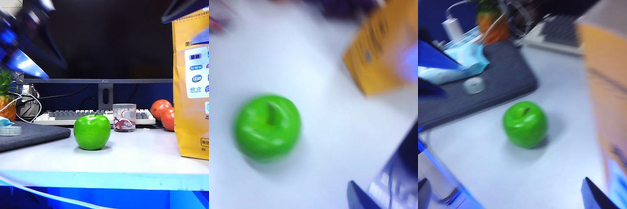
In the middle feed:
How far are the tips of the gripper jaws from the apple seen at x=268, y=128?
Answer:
11.8 cm, roughly.
